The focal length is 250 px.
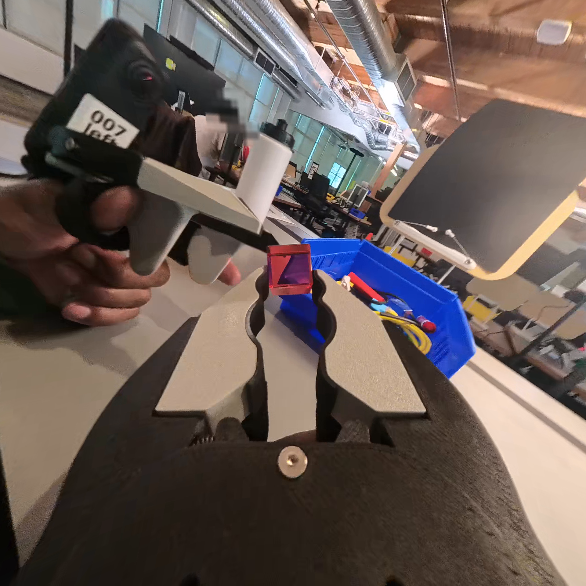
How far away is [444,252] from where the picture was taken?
574mm

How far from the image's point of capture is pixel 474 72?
356.4 centimetres

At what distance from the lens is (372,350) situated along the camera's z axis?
0.082 metres

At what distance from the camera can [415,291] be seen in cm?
49.0

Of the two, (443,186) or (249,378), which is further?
(443,186)

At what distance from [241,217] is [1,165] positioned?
0.426 m

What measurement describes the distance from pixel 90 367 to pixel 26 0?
22.042 feet

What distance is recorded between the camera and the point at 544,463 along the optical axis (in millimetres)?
317

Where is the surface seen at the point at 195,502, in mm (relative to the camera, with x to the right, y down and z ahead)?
(-18, 38, 45)

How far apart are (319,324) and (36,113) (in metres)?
5.100

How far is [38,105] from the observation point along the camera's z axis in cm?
347.3

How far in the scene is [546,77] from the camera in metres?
3.143

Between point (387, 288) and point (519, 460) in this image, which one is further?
point (387, 288)

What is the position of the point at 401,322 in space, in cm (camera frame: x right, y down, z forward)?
(17.0, 4.7, 38.4)

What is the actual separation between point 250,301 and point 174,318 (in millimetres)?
167

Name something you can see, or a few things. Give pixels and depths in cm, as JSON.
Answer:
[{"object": "grey table", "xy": [79, 380], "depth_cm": 15.7}, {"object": "white bottle", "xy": [263, 181], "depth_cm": 44.7}, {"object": "translucent red cube", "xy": [289, 269], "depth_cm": 13.4}]

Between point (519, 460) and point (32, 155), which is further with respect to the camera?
point (519, 460)

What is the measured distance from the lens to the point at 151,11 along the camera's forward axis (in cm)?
448.0
